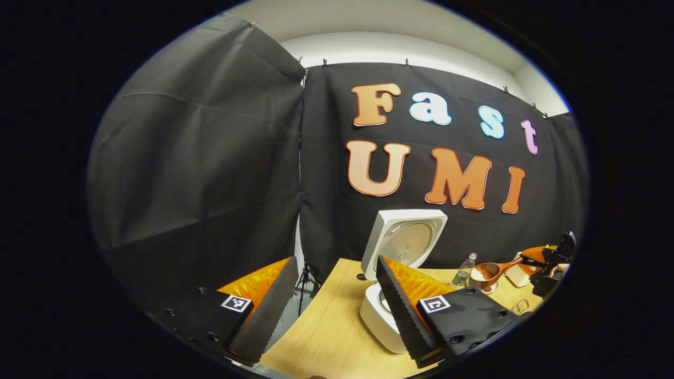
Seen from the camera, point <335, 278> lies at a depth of 68 centimeters.
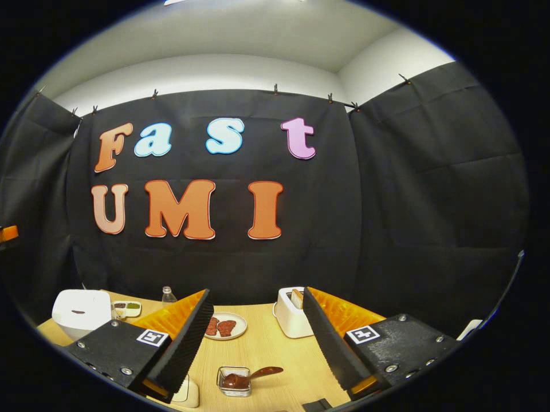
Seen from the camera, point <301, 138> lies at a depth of 92 centimeters.
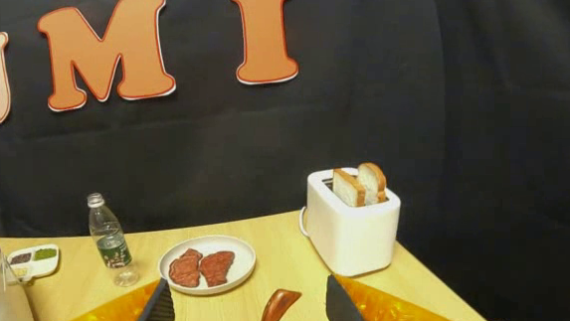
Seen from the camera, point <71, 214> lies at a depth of 73 centimeters.
